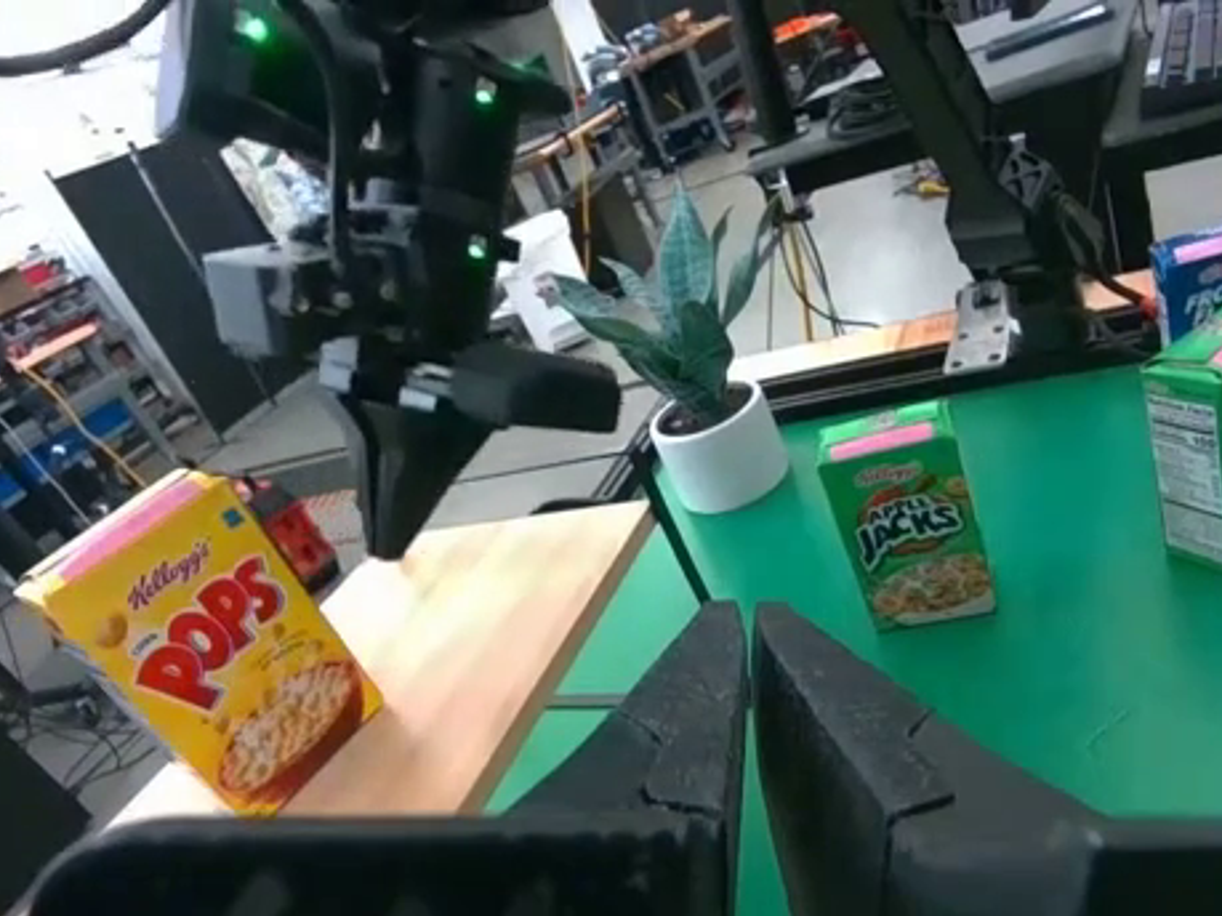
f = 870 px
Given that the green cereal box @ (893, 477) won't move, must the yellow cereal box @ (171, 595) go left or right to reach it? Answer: right
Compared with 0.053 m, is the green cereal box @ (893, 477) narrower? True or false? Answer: false
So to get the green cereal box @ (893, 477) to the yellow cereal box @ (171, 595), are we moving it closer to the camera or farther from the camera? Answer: closer
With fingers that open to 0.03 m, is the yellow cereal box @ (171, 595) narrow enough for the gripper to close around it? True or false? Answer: false
